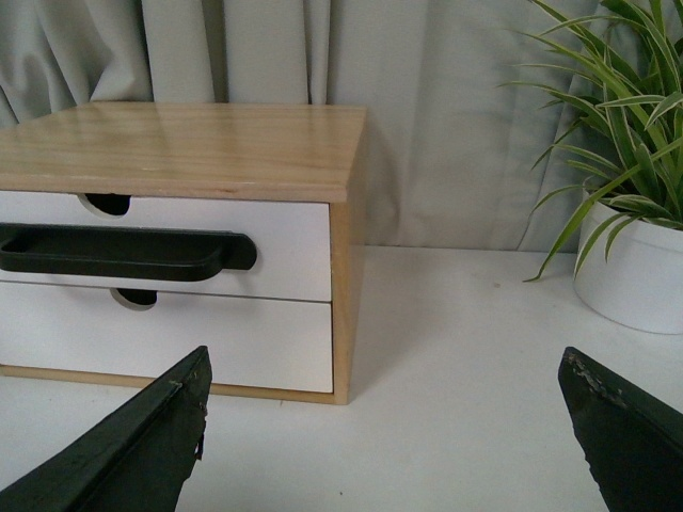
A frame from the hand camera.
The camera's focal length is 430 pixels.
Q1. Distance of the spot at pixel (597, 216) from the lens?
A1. 46.9 centimetres

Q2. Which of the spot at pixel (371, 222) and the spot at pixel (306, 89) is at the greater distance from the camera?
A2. the spot at pixel (371, 222)

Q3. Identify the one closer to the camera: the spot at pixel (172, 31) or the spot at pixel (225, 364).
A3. the spot at pixel (225, 364)

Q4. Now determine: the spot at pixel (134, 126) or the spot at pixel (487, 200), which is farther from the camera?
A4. the spot at pixel (487, 200)

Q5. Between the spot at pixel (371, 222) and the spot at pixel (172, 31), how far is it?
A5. 34.5 centimetres

